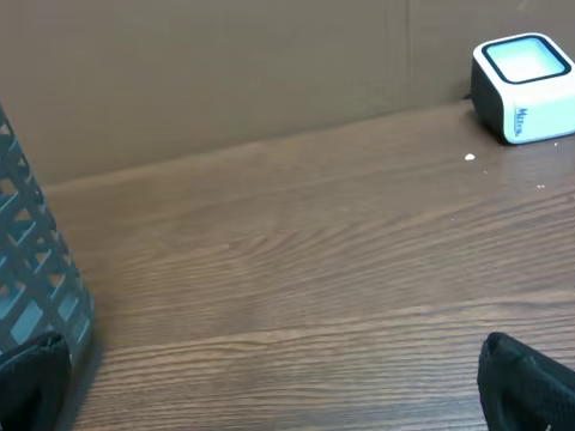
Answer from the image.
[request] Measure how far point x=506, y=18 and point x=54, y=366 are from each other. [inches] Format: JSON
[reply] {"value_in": 25.3}
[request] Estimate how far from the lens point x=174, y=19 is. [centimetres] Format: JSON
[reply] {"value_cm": 53.0}
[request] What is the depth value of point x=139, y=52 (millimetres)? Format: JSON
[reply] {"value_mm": 552}
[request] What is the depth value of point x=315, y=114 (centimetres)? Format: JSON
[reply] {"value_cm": 60.6}
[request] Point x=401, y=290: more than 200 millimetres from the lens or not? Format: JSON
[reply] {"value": true}
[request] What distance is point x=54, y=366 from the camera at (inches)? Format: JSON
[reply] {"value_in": 3.4}
